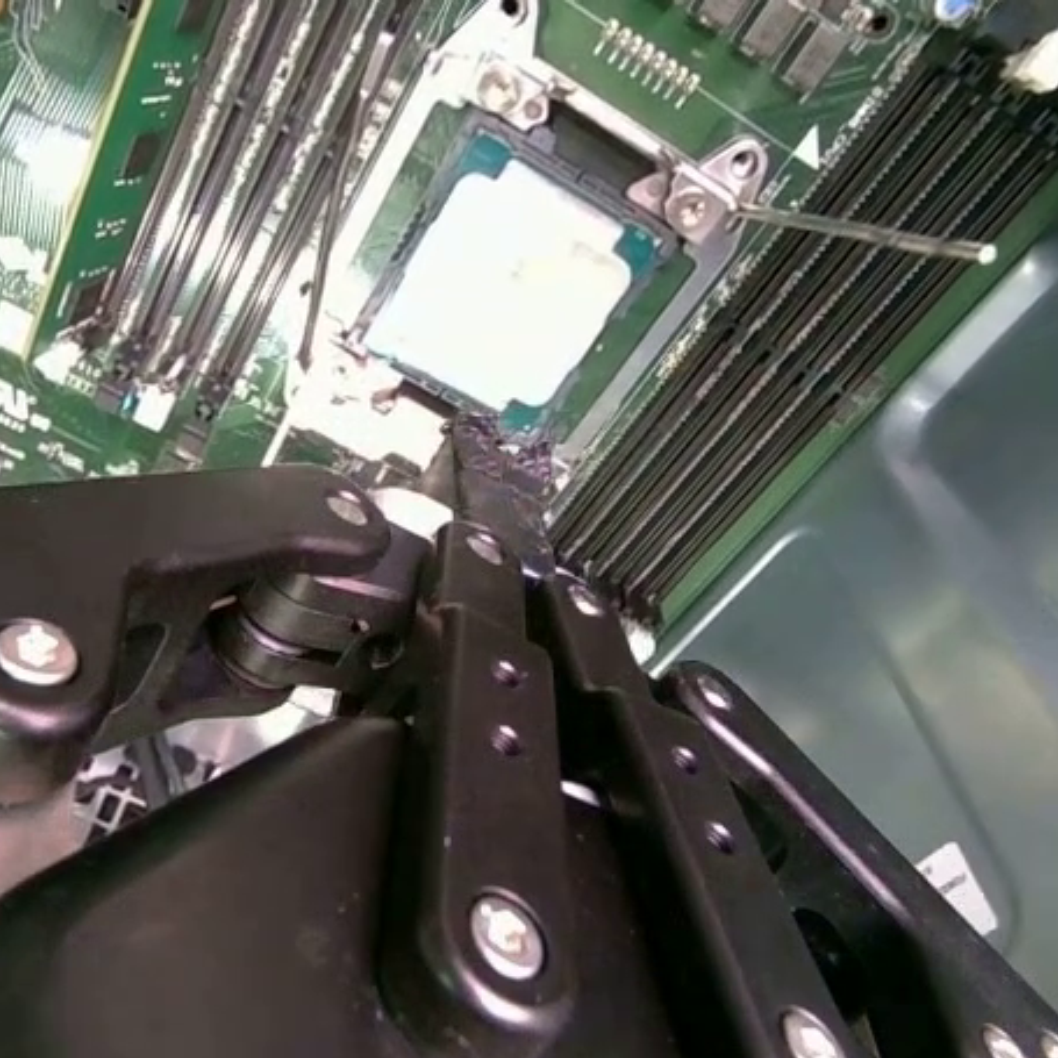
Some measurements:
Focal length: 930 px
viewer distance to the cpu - 197 millimetres
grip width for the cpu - 44 millimetres
